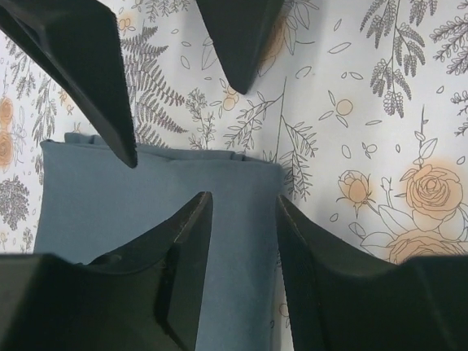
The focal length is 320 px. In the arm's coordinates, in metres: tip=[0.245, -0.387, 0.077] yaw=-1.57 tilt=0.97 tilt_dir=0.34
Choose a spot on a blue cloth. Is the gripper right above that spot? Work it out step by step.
Blue cloth: pixel (101, 203)
Where the gripper would land: (272, 194)
Gap right in the image ≈ -0.128 m
Gap up in the image ≈ -0.011 m
Image right, in the arm's axes = (cos(yaw), sin(yaw)) = (cos(-1.57), sin(-1.57)) = (0.001, -1.000)
Image up, in the arm's axes = (-sin(yaw), cos(yaw)) = (1.000, 0.001)
Move = gap right · image right + gap up · image up = -0.128 · (0.001, -1.000) + (-0.011) · (1.000, 0.001) = (-0.011, 0.128) m
New position = tip + move = (0.245, -0.387) + (-0.011, 0.128) = (0.234, -0.259) m
Length of the move = √((-0.011)² + 0.128²) = 0.128 m
Lined up (within 0.02 m)? 0.128 ≥ 0.02, so no
